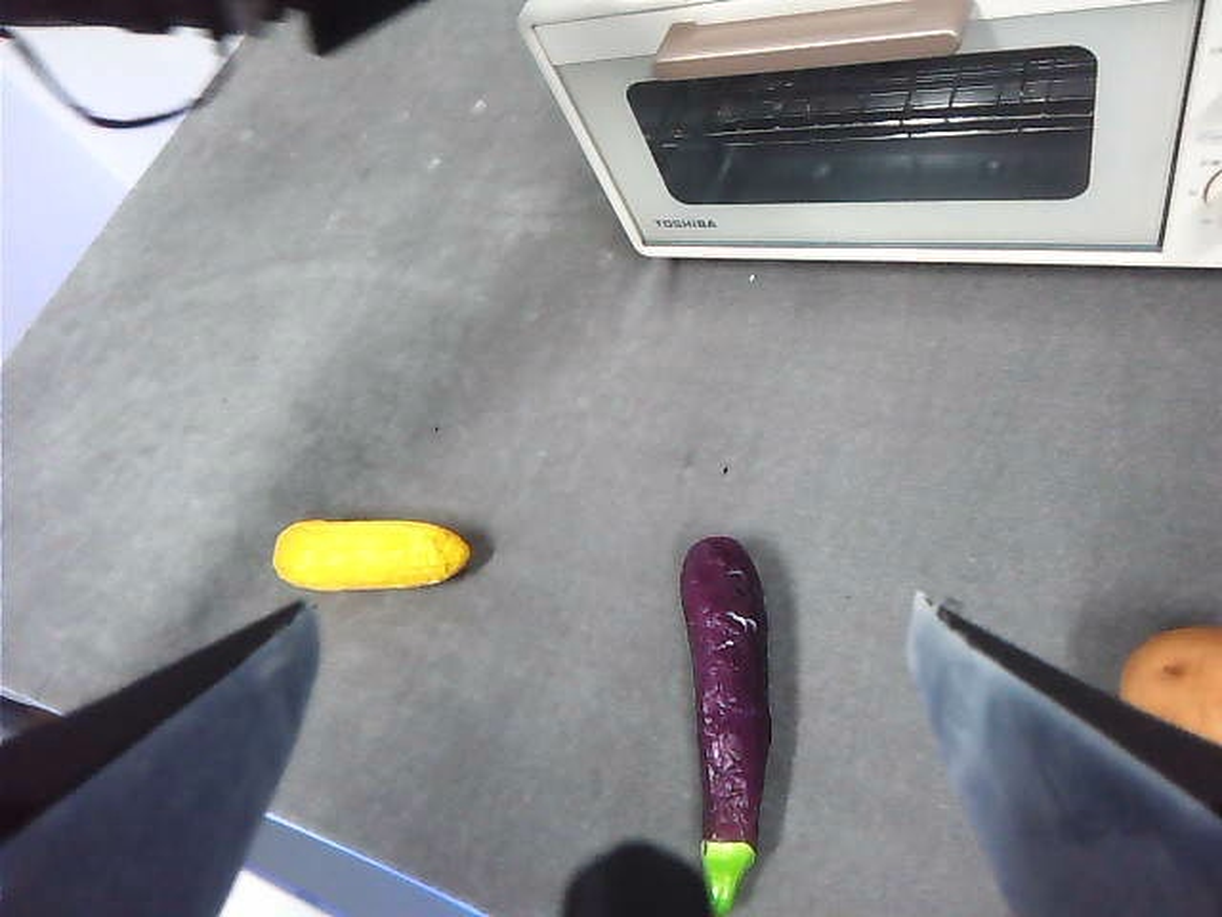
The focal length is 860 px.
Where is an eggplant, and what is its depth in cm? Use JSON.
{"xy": [718, 581], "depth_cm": 41.6}
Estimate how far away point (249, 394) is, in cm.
68.2
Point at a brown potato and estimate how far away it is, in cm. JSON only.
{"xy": [1173, 673], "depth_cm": 32.1}
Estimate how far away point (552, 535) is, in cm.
51.2
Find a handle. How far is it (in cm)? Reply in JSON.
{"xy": [902, 29], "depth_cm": 33.9}
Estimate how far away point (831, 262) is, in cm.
53.4
